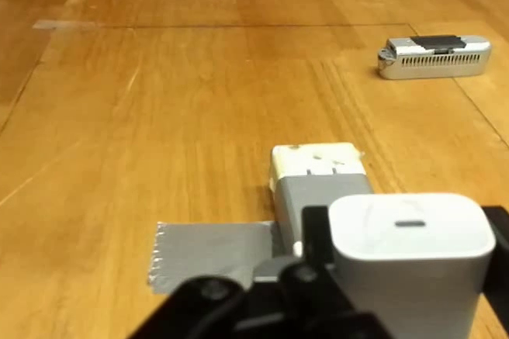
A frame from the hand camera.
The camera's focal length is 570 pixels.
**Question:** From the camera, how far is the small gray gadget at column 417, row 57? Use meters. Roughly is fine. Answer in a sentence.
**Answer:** From the lens, the small gray gadget at column 417, row 57 is about 0.42 meters away.

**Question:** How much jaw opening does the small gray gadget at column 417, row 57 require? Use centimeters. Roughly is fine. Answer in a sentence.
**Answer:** Side to side, the width of the small gray gadget at column 417, row 57 is about 3 centimeters.

